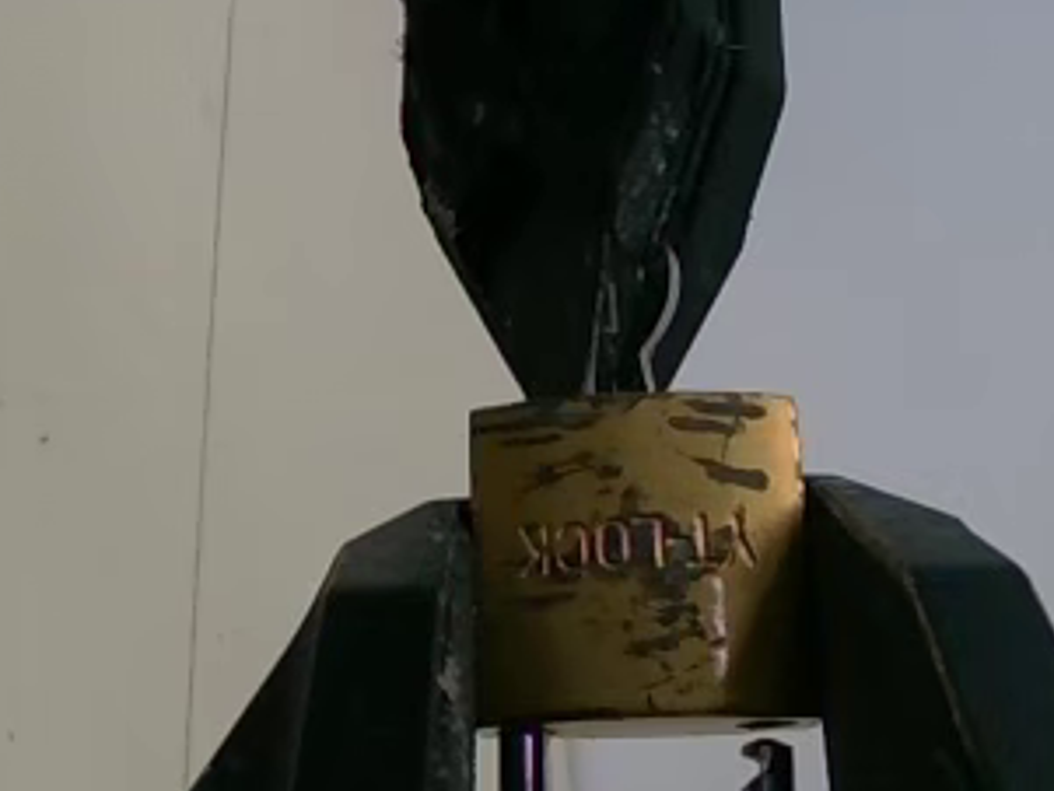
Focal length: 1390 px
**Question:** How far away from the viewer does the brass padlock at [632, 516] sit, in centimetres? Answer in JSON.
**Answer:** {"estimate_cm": 9.2}

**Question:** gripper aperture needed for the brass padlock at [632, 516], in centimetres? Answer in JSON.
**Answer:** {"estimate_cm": 2.1}

